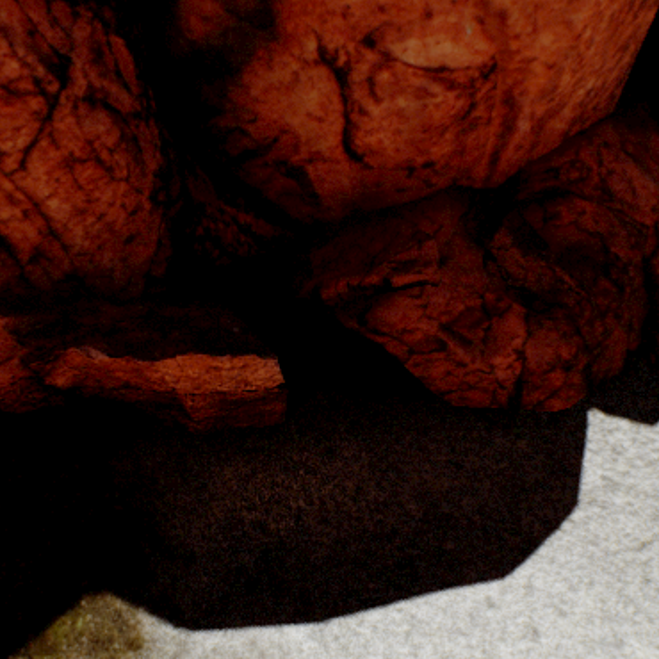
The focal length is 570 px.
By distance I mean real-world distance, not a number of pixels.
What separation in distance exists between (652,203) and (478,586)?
11.3 m

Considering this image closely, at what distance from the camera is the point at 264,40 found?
1459 centimetres

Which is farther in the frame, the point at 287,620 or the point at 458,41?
the point at 458,41

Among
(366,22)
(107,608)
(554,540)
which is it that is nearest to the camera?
(107,608)

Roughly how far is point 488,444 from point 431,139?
26.0 ft

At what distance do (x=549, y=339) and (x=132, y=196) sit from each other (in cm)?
953

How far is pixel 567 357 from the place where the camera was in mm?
12994

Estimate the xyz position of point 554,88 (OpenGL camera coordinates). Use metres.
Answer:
(5.37, 5.61, -15.19)

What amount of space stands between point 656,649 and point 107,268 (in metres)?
12.7

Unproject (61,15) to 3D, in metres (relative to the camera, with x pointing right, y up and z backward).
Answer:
(-5.29, 6.00, -12.05)

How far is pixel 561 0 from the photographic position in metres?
14.4

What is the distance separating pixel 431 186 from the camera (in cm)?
1603

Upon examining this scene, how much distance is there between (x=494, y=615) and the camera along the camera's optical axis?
29.4ft

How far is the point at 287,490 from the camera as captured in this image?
10.2m

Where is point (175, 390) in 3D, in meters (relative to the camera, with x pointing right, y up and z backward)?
(-2.51, -1.04, -9.06)

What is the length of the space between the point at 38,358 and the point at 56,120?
16.5 feet

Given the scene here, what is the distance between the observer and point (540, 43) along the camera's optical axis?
575 inches

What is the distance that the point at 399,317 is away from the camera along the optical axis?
1284 cm

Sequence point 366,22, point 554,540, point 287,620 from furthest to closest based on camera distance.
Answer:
point 366,22
point 554,540
point 287,620

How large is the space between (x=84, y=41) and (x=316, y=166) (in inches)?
234

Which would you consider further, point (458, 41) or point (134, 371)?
point (458, 41)

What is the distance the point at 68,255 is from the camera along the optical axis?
12.2m

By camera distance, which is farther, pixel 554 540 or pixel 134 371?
pixel 554 540
